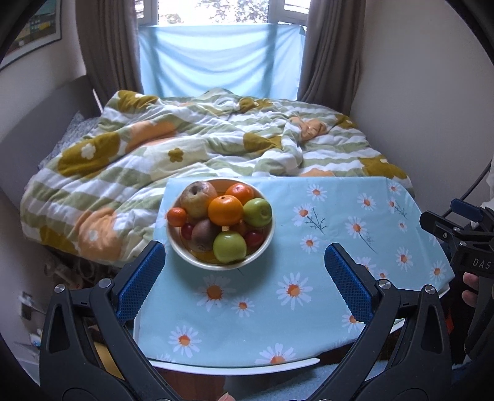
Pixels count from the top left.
The estimated width of the small orange near (225, 210) is 58 mm.
The distance of the light blue daisy cloth near (282, 309) from the small orange near (225, 210) is about 190 mm.
In camera coordinates, the small orange near (225, 210) has a depth of 302 mm.
